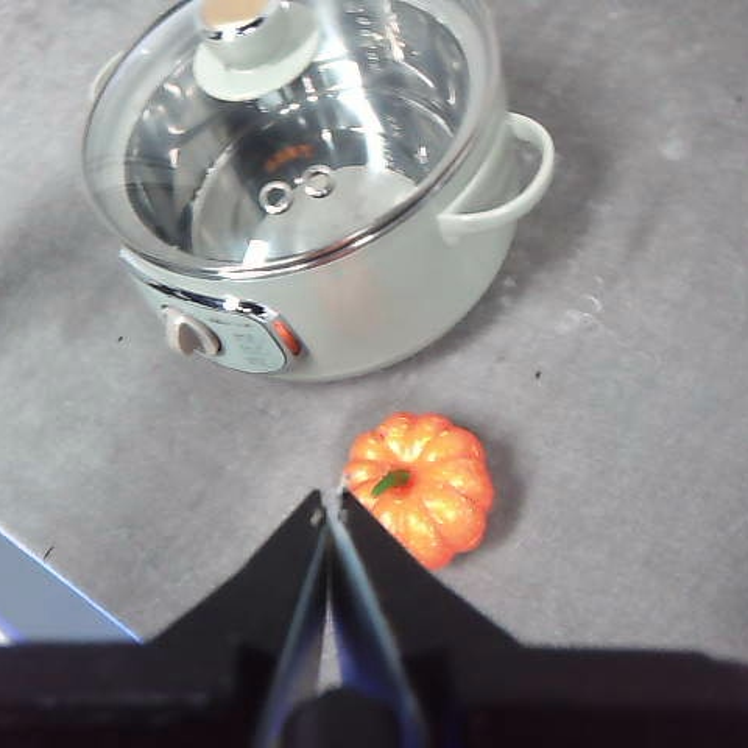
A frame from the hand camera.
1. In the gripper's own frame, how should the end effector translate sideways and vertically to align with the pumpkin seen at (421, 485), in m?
0.047 to the right, 0.111 down
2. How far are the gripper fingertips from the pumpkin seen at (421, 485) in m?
0.230
